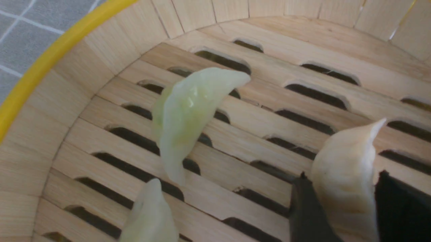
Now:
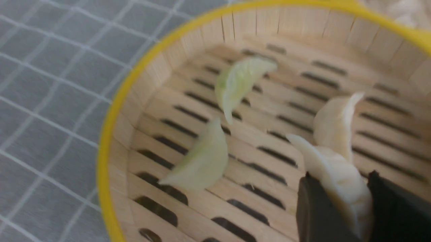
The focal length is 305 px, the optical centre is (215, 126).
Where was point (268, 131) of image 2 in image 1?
[240, 191]
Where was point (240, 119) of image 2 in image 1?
[198, 171]
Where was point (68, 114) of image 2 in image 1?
out of view
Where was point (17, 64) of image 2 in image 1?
out of view
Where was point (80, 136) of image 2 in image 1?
out of view
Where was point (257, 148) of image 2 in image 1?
[225, 221]
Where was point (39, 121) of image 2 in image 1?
out of view
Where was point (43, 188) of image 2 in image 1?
out of view
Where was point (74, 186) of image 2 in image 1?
out of view
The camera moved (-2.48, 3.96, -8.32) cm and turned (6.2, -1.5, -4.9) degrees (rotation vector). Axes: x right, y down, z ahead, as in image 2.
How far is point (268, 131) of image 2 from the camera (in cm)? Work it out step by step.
Same point in image 1: (240, 191)
Lens distortion: small
With the camera's turn undone = (240, 191) rotated by (-6.2, 1.5, 4.9) degrees = (242, 229)
Parallax in y = 229 - 131 = 98 px
Pixels from centre = 229 - 126 = 103 px
Depth = (focal length * move down - pixels from centre * move ahead) / parallax = (305 * 3.96 - 103 * (-8.32)) / 98 = (1207.8 - (-856.96)) / 98 = 2064.76 / 98 = 21.1 cm
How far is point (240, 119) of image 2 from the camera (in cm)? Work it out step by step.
Same point in image 1: (198, 171)
Lens distortion: small
With the camera's turn undone = (198, 171) rotated by (-6.2, 1.5, 4.9) degrees = (200, 204)
Parallax in y = 204 - 119 = 85 px
Pixels from centre = 204 - 126 = 78 px
Depth = (focal length * move down - pixels from centre * move ahead) / parallax = (305 * 3.96 - 78 * (-8.32)) / 85 = (1207.8 - (-648.96)) / 85 = 1856.76 / 85 = 21.8 cm
